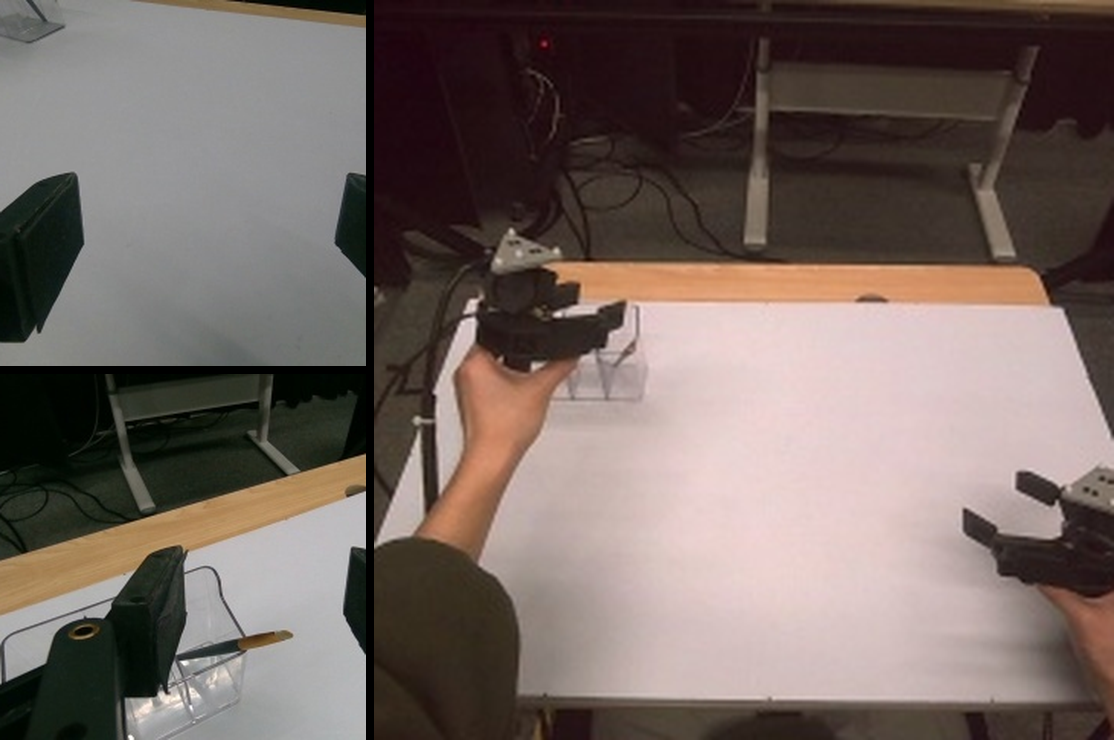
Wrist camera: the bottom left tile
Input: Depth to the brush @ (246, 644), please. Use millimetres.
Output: 186
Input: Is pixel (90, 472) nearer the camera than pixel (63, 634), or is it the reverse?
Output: pixel (63, 634)
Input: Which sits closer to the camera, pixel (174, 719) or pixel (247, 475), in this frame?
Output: pixel (174, 719)
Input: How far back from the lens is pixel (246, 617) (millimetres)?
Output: 311
